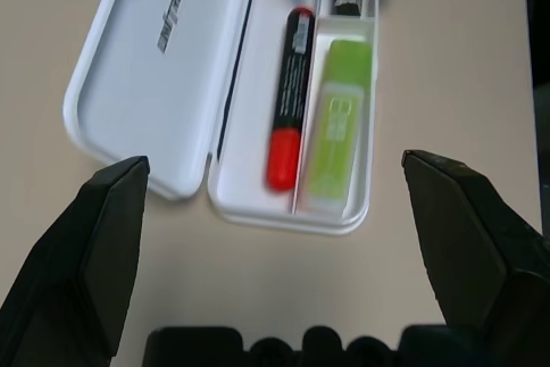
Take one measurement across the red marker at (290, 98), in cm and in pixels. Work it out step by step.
Actual span ≈ 1.6 cm
Edge pixels: (277, 97), (304, 100)
Span in the image = √((304 − 277)² + (100 − 97)²) = 27 px
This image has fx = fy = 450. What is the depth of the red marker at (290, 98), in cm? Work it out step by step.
Distance = focal length × actual span ÷ span in the image = 450 × 1.6 ÷ 27 = 26.7 cm
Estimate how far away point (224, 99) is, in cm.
27.4
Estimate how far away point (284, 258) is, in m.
0.234
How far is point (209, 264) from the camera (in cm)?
23.5
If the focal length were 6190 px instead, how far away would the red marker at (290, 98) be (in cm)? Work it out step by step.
Distance = focal length × actual span ÷ span in the image = 6190 × 1.6 ÷ 27 = 366.8 cm
